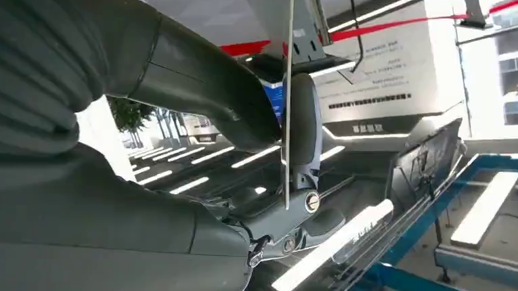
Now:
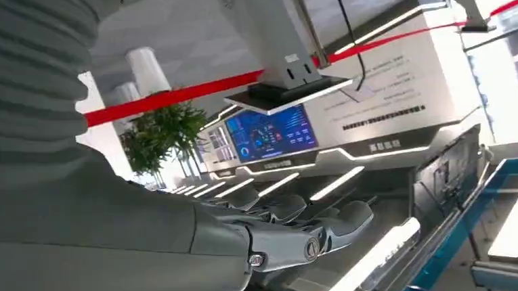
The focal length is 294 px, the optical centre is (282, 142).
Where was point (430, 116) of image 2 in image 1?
[415, 104]
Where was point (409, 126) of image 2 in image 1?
[394, 112]
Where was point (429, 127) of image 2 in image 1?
[412, 115]
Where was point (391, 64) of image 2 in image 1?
[385, 49]
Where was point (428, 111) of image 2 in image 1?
[413, 99]
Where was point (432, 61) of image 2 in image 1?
[425, 50]
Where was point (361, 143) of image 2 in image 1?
[345, 123]
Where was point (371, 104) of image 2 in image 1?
[359, 86]
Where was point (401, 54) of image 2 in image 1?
[396, 40]
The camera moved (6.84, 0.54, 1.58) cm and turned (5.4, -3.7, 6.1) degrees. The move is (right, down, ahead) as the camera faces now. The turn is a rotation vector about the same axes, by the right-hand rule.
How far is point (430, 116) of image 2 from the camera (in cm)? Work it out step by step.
Match in image 1: (415, 104)
Lens distortion: small
Corrected for the turn = (415, 104) rotated by (-5.4, 3.7, -6.1) degrees = (434, 116)
Disparity in x = 434 - 430 = 4 px, too small to triangulate
Depth ≈ 524.0 cm
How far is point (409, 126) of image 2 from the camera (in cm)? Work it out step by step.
Match in image 1: (394, 112)
Lens distortion: small
Corrected for the turn = (394, 112) rotated by (-5.4, 3.7, -6.1) degrees = (413, 126)
Disparity in x = 413 - 409 = 4 px, too small to triangulate
Depth ≈ 557.1 cm
